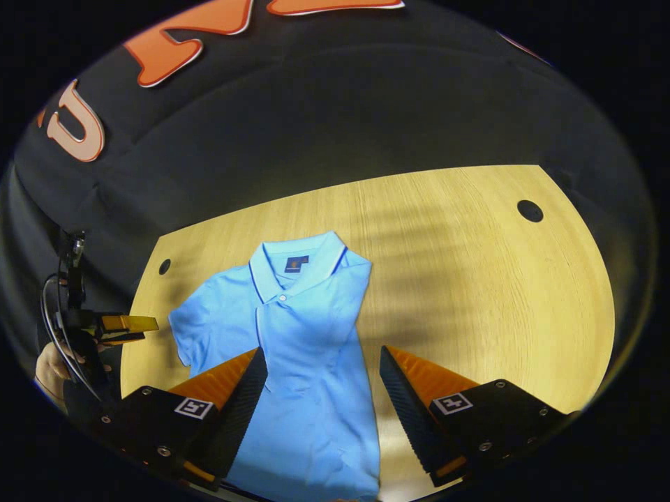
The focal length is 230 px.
the sleeve at 196,328 depth (from camera): 336 mm.
the table at 483,279 z-depth: 255 mm.
Euclidean distance the table at 483,279 to the point at 386,291: 140 mm.
depth to the point at 386,291: 290 mm.
